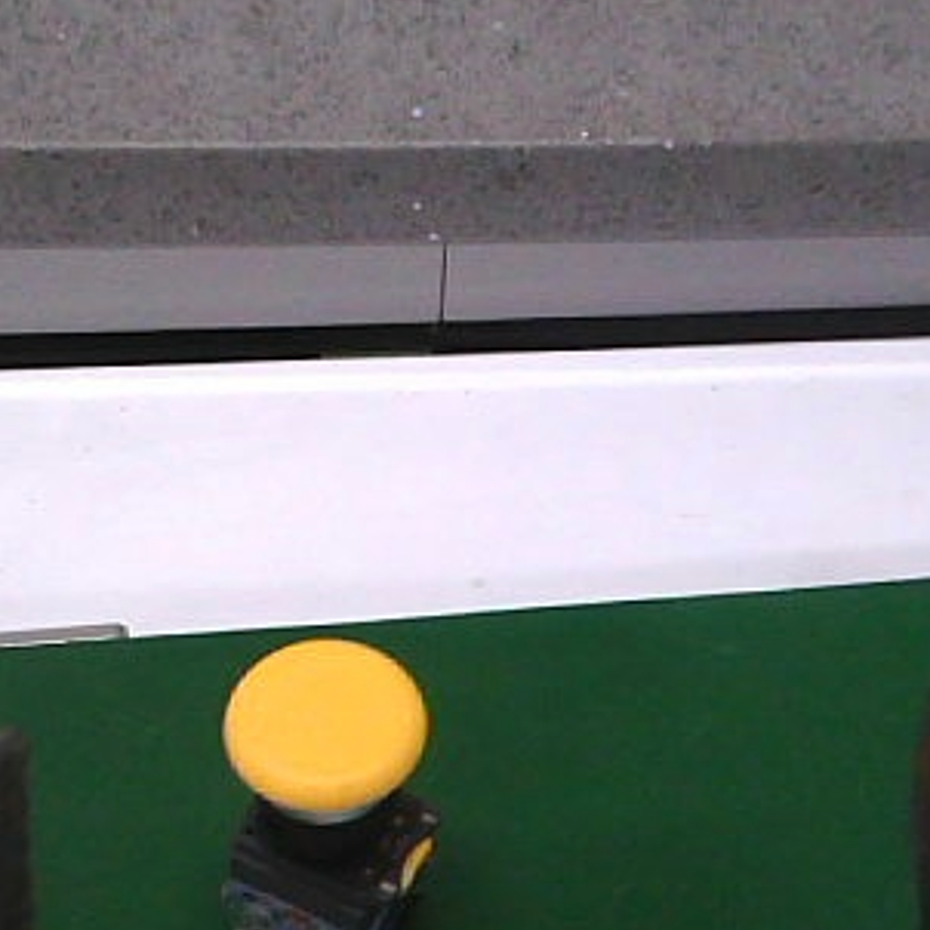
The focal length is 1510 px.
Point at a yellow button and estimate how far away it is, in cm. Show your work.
Pixel: (324, 715)
Edge pixels: (258, 794), (393, 659)
Apparent span = sqrt((393 - 258)**2 + (794 - 659)**2) = 191 px
Physical span ~ 3.5 cm
Distance from the camera = focal length * physical span / apparent span = 1510 * 3.5 / 191 = 27.7 cm
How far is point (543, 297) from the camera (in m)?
0.576
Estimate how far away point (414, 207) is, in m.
0.527
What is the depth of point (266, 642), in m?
0.387
